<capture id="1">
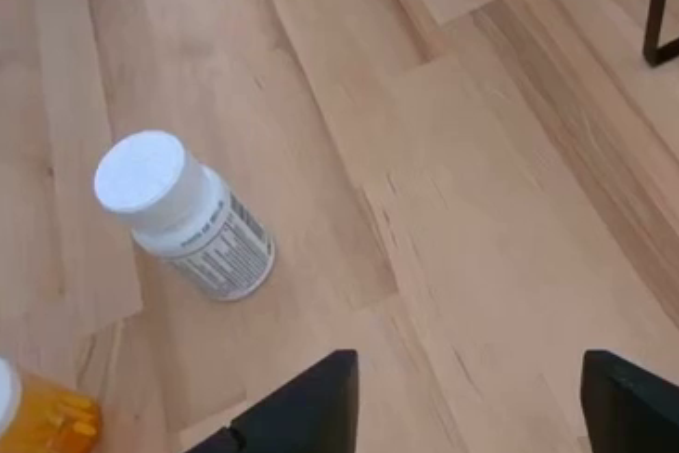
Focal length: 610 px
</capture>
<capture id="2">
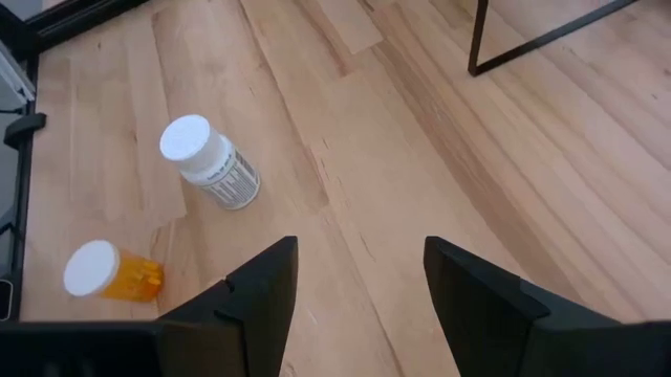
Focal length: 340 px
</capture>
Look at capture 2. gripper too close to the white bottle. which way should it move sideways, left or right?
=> Right
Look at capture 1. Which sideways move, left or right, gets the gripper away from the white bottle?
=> Right
